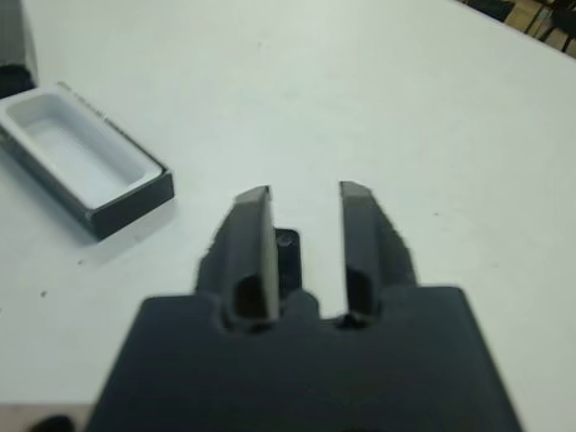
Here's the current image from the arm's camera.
**is the box seen at (45, 118) thinner than 9 centimeters across**
yes

